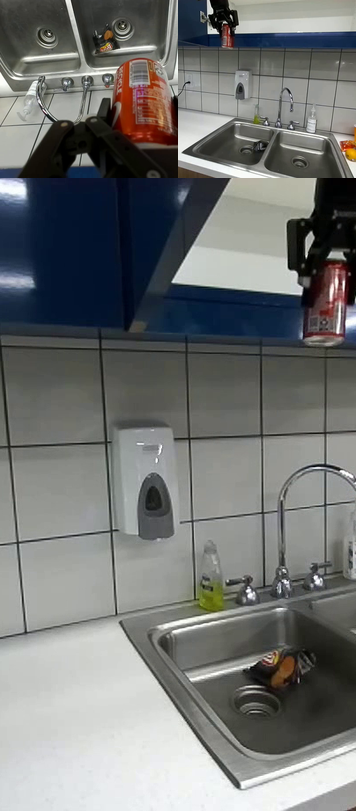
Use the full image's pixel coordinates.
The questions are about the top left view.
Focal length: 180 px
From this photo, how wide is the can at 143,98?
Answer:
1.9 inches.
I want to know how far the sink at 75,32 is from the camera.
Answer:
29.4 inches.
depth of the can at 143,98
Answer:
5.4 inches.
